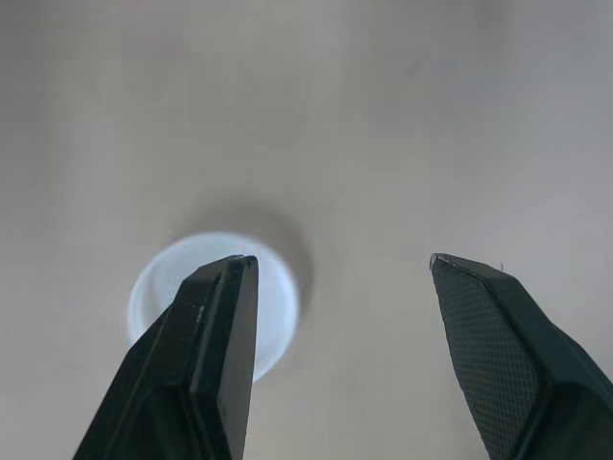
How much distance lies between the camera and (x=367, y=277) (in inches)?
6.72

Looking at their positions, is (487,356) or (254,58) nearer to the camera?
(487,356)

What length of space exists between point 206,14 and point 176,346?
0.131m

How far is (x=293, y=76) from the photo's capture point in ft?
0.505

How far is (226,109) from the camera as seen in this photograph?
151mm

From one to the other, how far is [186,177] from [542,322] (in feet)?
0.424

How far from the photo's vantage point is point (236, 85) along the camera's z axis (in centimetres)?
15.0

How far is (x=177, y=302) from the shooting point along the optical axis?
71mm

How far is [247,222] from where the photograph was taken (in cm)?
15.9

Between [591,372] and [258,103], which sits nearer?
[591,372]

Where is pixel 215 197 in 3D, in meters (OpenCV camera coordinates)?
(-0.037, -0.013, 0.155)

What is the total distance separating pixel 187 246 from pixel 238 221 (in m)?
0.023

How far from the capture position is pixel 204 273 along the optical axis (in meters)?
0.081

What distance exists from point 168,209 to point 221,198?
0.070 feet

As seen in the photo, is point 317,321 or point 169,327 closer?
point 169,327

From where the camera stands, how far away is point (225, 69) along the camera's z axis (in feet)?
0.486

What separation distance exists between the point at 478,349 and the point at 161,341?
61mm

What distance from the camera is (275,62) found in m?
0.152

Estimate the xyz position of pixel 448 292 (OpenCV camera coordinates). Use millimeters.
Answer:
(35, 15, 93)

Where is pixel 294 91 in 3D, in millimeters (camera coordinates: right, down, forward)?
(-5, -57, 155)
